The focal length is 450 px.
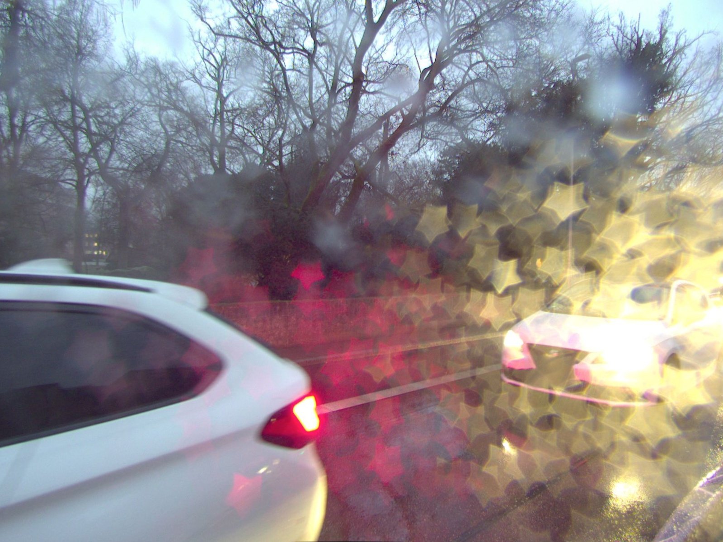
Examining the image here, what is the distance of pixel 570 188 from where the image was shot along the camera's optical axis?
18.2m

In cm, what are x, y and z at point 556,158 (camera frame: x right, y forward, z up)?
(839, 1941, 462)

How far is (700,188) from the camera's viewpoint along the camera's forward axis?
2775 centimetres

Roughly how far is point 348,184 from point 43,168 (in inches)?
572

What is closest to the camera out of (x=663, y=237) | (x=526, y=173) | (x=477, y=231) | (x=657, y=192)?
(x=477, y=231)

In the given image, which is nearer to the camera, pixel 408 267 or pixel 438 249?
pixel 408 267

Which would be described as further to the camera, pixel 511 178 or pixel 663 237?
pixel 663 237

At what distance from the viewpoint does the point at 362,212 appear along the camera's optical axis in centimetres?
2758

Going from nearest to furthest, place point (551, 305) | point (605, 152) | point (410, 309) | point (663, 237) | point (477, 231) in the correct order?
point (551, 305) → point (410, 309) → point (477, 231) → point (605, 152) → point (663, 237)

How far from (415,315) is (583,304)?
3822 mm

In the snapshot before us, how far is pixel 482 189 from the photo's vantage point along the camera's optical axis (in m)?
14.9

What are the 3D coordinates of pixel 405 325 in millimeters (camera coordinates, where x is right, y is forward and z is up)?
(957, 9830, -1151)

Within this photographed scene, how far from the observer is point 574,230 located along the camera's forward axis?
19.2m

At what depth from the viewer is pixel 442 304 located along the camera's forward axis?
35.2 feet

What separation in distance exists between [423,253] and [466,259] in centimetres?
274

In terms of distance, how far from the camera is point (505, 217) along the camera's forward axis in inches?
581

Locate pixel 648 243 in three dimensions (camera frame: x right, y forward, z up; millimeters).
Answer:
(15759, 25070, 1466)

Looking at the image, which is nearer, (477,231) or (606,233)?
(477,231)

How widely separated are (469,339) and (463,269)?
176 inches

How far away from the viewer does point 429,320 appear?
10.4 meters

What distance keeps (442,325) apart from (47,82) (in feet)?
32.7

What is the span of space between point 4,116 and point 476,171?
50.7 ft

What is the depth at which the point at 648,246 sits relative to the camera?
25.2m
